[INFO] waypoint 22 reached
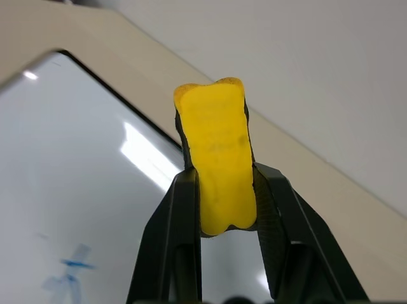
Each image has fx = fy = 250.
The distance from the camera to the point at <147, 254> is 6.1 cm.
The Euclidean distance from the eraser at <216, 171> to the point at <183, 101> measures 3.1 cm.
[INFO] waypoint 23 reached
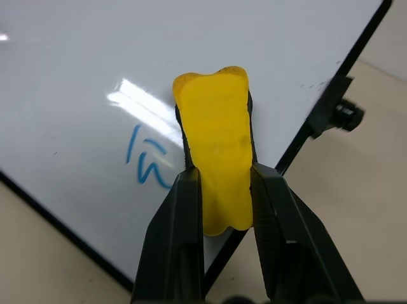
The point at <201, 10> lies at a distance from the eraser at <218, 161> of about 10.0 cm.
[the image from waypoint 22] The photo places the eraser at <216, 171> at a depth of 9.3 cm.
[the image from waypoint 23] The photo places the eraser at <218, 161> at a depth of 10.2 cm.
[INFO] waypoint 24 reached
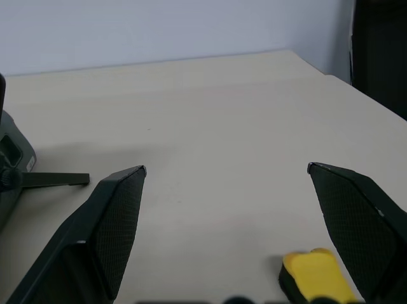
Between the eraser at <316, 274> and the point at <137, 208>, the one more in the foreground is the point at <137, 208>.
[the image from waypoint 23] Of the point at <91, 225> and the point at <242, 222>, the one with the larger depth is the point at <91, 225>.
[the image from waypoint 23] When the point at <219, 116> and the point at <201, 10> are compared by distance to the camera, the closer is the point at <219, 116>.
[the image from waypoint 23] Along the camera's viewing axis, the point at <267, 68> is 13.8 cm out.
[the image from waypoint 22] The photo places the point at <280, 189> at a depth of 7.5 cm.
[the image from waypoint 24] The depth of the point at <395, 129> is 31.0 cm.
